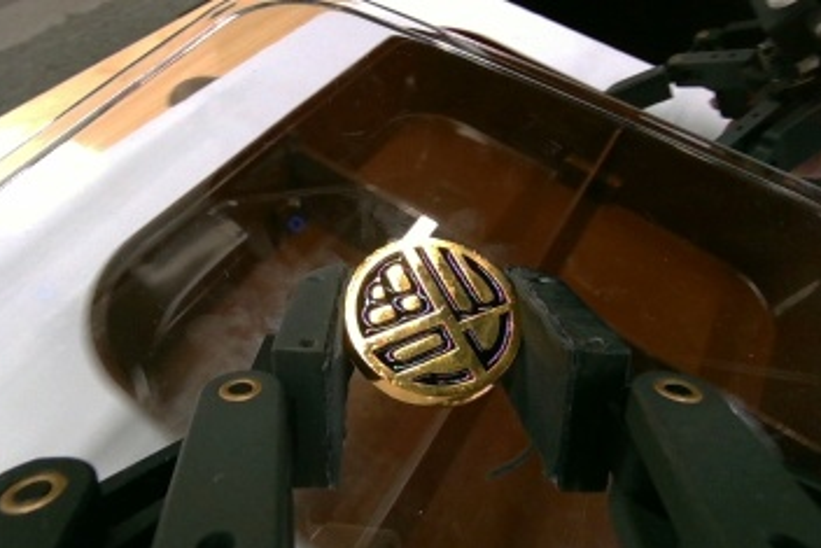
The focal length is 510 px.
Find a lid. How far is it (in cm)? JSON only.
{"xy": [178, 150], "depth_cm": 29.1}
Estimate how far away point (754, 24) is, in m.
0.29
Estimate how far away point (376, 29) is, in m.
0.38
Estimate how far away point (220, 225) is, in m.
0.22
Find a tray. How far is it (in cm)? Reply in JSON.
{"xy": [644, 269], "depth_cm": 27.5}
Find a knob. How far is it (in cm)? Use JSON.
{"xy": [430, 322], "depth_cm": 9.1}
